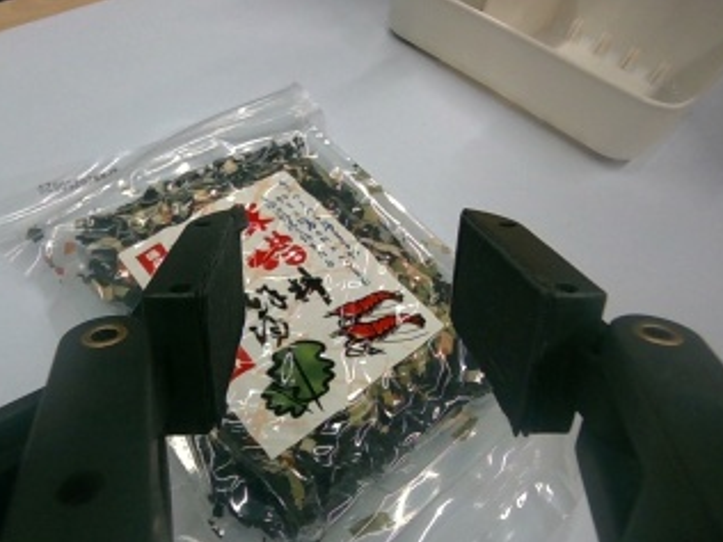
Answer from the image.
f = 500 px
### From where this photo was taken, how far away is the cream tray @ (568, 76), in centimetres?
32.3 centimeters

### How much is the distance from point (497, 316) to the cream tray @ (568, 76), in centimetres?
28.1 centimeters

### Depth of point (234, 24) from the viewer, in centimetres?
37.4 centimeters

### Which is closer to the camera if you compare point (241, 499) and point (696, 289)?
point (241, 499)

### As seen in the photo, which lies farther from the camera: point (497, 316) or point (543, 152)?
point (543, 152)

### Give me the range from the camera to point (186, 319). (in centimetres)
7.7 centimeters

